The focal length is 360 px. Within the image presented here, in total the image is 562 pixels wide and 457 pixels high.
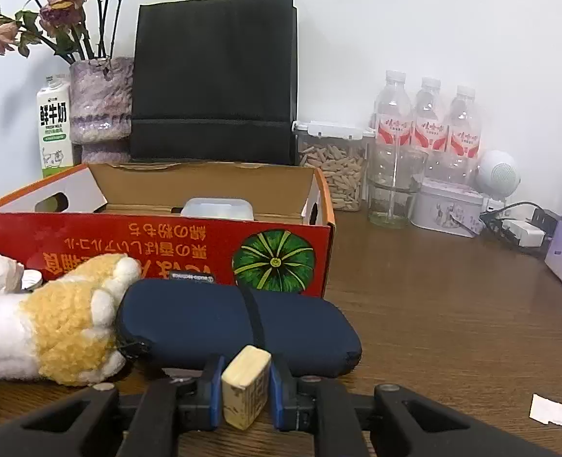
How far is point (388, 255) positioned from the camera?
39.8cm

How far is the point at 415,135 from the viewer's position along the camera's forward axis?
1.792 feet

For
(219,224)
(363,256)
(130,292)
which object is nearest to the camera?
(130,292)

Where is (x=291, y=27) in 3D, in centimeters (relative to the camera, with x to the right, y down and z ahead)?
(2.1, -28.4, 45.4)

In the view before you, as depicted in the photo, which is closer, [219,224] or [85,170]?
[219,224]

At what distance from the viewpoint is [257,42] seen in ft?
1.56

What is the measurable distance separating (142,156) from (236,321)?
17.65 inches

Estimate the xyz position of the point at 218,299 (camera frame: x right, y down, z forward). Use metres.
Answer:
(-0.036, 0.040, 0.201)

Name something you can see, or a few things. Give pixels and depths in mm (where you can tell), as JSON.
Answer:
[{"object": "wooden table", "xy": [439, 315], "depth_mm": 285}, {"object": "small tile", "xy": [245, 386]}, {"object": "red box", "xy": [158, 237], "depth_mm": 255}]

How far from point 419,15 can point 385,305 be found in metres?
0.52

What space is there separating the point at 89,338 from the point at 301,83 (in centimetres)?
55.1

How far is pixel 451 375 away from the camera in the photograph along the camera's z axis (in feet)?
0.69

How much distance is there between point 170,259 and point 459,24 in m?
0.62

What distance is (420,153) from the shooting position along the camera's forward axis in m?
0.53

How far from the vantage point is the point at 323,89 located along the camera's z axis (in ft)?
1.95

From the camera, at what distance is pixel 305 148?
522 millimetres

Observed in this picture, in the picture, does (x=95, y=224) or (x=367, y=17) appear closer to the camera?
(x=95, y=224)

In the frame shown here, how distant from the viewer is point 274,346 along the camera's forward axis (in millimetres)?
180
